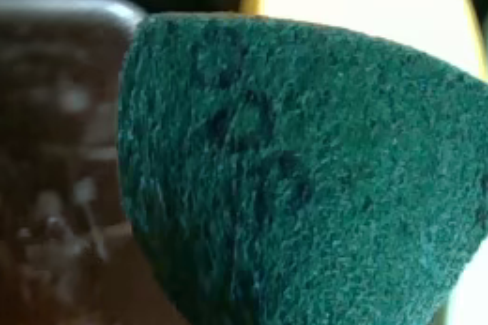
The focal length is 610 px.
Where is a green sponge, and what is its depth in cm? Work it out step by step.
Position in the image: (327, 160)
Endpoints: (137, 35), (452, 288)
Apparent size = √((452 - 137)² + (288 - 35)²) = 404 px
Physical size ≈ 5.6 cm
Depth = focal length × physical size / apparent size = 610 × 5.6 / 404 = 8.5 cm
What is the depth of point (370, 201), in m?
0.08
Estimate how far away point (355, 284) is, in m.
0.08
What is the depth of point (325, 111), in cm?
8.0
